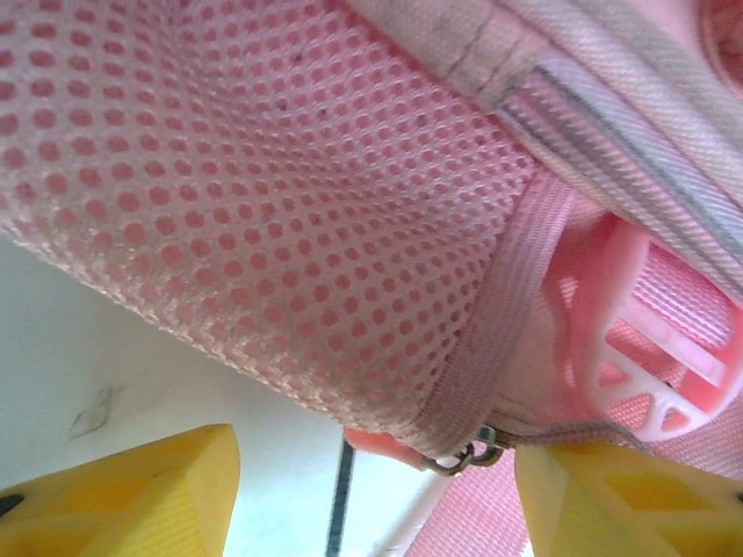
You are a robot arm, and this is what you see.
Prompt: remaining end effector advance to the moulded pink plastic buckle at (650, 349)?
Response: 0.6 cm

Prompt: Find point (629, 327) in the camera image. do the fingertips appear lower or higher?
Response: lower

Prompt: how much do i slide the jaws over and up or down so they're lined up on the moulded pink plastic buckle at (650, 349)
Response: 5.4 cm to the right, 2.0 cm up

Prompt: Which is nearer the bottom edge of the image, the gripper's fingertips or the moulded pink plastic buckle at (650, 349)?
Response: the gripper's fingertips

